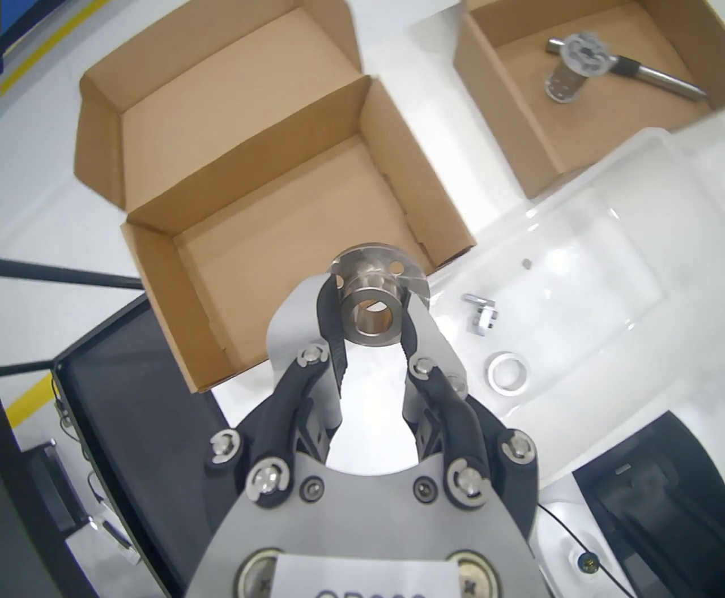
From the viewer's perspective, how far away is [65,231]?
1.058m

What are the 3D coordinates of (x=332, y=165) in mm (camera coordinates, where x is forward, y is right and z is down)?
(344, -31, -174)

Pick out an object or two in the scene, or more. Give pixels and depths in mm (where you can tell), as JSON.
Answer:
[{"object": "metal flanged bushing", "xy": [371, 291], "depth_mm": 127}, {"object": "small bracket", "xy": [481, 315], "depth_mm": 316}, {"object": "metal ring", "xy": [506, 371]}]

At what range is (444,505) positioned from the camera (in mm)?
57

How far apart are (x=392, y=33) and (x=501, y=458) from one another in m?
0.497

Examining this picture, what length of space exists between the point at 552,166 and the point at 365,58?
0.935 ft

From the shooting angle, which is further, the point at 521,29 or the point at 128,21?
the point at 128,21

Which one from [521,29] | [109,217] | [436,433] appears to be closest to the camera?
[436,433]

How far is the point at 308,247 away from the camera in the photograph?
341 mm

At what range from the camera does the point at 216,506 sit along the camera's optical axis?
0.061 metres

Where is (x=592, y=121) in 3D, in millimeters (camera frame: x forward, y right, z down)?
(316, 299, -227)

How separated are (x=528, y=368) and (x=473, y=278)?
123mm

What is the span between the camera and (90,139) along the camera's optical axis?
11.19 inches

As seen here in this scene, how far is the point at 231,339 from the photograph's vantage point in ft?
1.132

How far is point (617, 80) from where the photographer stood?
12.41 inches

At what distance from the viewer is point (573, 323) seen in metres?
0.314

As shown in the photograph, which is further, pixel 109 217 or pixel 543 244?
pixel 109 217

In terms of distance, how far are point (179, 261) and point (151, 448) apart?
0.460 metres
